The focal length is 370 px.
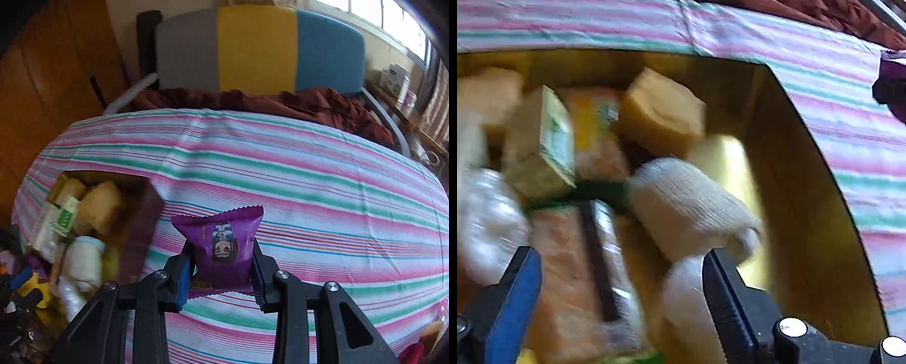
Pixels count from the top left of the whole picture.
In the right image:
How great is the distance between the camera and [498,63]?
25.8cm

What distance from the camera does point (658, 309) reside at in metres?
0.202

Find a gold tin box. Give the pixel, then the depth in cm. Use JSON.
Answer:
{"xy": [819, 170], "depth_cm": 23.5}

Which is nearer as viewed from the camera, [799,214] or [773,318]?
[773,318]

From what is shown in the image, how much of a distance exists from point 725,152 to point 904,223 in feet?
0.598

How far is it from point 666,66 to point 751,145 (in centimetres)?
9.7

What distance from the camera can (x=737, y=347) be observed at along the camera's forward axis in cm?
8.3

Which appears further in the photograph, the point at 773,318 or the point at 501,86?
the point at 501,86

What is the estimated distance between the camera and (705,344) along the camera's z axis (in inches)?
6.11

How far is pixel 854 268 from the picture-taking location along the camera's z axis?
197 mm

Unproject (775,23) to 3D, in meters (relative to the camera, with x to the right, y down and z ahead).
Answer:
(0.152, -0.238, 0.514)

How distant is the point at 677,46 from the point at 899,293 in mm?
334

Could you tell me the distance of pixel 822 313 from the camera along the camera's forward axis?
0.217 m

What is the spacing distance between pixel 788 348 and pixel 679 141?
0.186m

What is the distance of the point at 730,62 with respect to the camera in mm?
300

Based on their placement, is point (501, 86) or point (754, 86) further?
point (754, 86)

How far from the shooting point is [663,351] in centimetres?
18.6

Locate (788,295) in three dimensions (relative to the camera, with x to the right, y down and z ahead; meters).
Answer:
(0.072, 0.073, 0.224)
